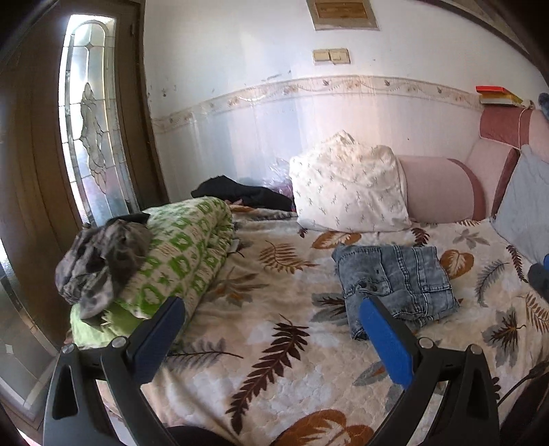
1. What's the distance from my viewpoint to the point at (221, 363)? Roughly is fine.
Somewhere near 0.28m.
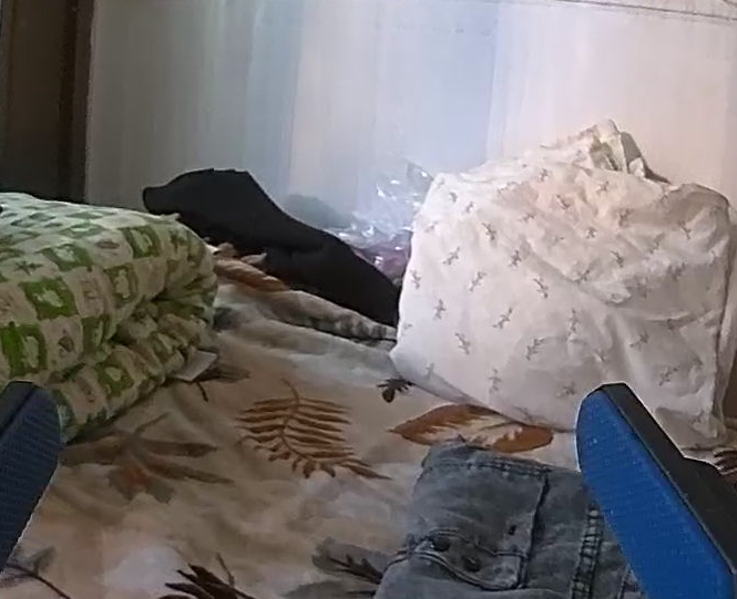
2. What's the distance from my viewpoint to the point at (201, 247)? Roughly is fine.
Somewhere near 0.70m.
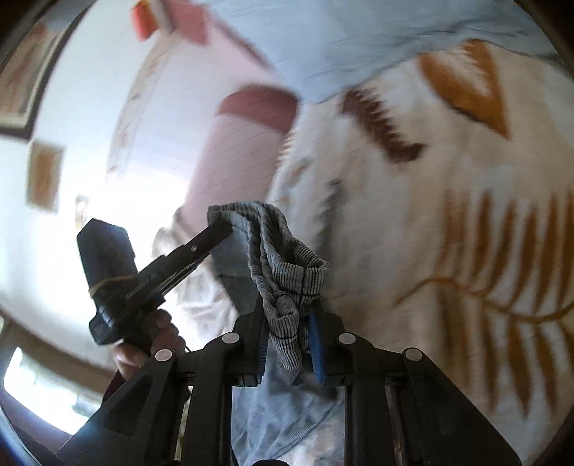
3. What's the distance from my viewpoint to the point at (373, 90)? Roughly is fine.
Somewhere near 0.23m.
